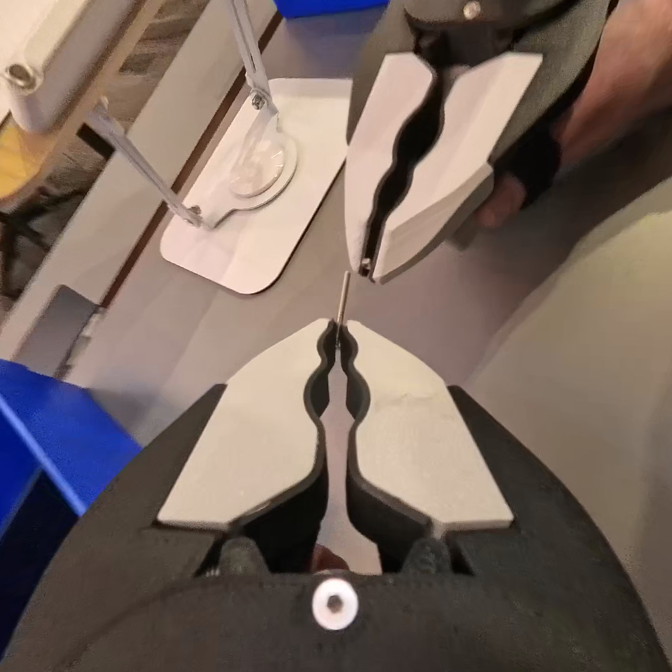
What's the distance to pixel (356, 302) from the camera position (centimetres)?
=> 26.9 centimetres
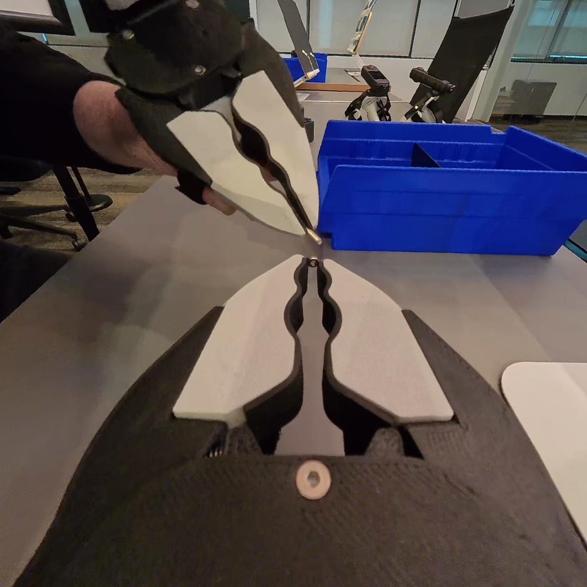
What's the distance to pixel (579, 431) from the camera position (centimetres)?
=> 17.3 centimetres
